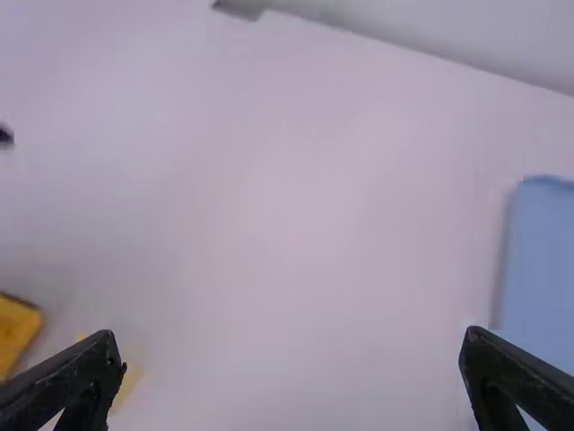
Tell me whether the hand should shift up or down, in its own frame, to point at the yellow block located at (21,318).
Down.

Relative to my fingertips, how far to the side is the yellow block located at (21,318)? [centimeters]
Left by 18.2 centimetres.

